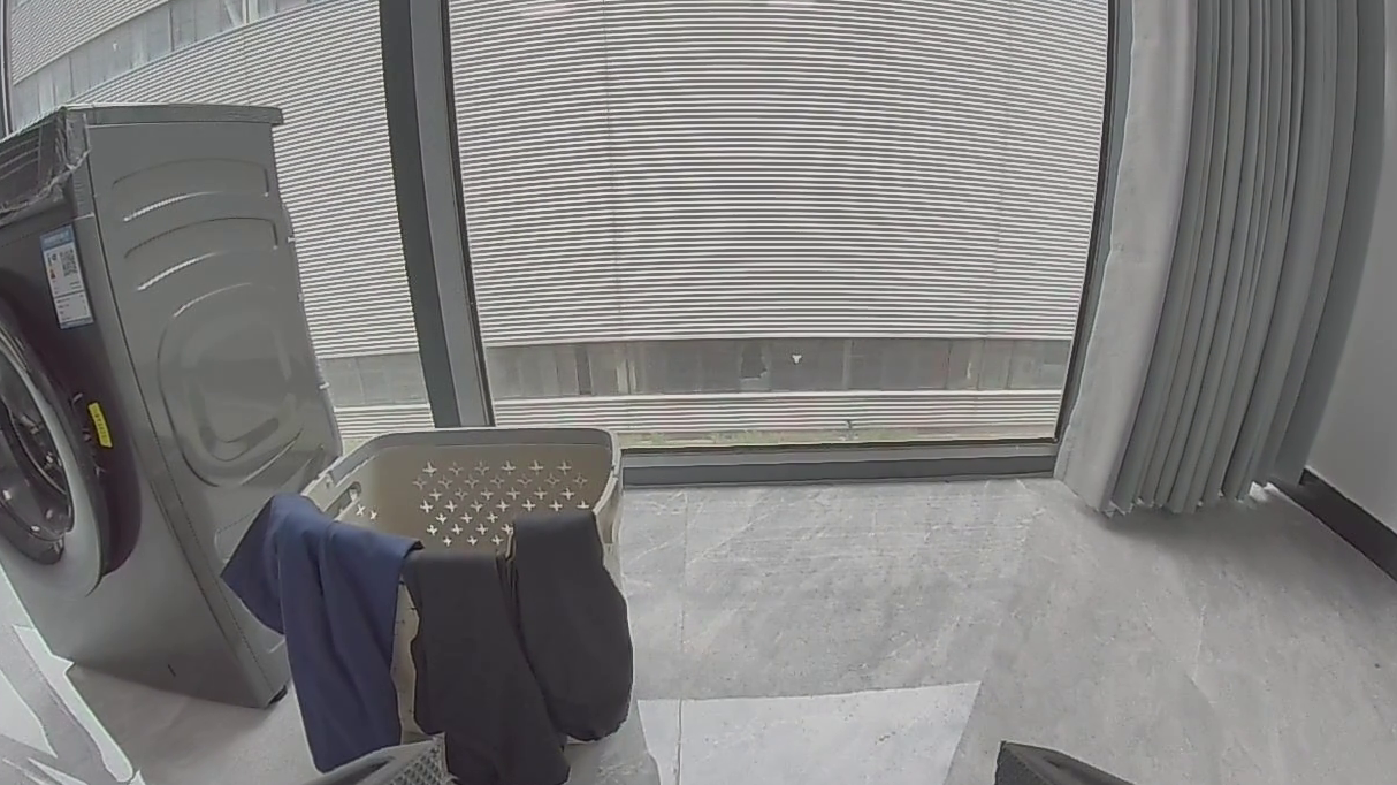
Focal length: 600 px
If the image were mistakenly rotated 180 degrees, which side of centre would the basket at column 452, row 489 land on, right or left? -> right
Compared with panning left, does panning the camera right carry less or more chance of the blue garment at column 314, row 576 blocking the middle of the view? -> less
Dragging the basket at column 452, row 489 to the right in the image: toward the centre or away from the centre? -> toward the centre
